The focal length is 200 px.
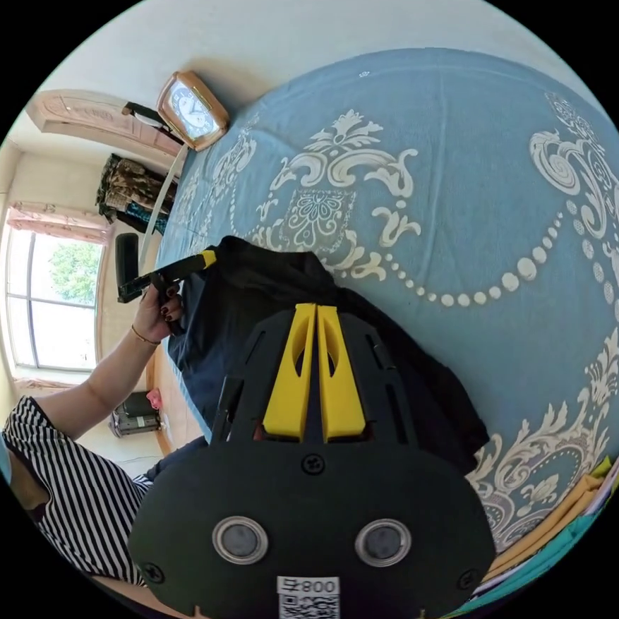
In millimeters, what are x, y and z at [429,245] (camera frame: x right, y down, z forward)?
(118, -64, 167)

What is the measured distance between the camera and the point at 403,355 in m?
0.163

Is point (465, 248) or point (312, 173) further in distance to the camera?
point (312, 173)

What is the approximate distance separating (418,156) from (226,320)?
15.28 inches

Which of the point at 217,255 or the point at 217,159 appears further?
the point at 217,159

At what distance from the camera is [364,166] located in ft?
0.705

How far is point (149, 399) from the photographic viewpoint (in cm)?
252.9

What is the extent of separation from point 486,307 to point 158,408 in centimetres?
406.8

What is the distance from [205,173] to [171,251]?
349 millimetres

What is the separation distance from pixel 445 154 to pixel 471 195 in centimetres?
6.5

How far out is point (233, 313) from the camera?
33.4 cm

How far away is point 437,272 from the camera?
16.2cm

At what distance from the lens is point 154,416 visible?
2.620 meters

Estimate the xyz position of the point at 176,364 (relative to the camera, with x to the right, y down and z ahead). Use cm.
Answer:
(-37.4, 15.3, 47.1)

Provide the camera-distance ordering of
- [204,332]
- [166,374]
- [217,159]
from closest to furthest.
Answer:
[204,332], [217,159], [166,374]

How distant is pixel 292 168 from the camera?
0.298 meters

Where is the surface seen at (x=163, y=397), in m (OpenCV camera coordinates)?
(-2.467, 1.458, 2.596)

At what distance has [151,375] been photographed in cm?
303.5

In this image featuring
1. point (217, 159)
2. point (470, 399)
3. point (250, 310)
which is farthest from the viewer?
point (217, 159)

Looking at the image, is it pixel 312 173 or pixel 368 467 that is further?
pixel 312 173

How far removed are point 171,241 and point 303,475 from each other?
3.221 ft

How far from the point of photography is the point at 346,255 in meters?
0.226

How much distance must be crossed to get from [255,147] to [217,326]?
448 mm
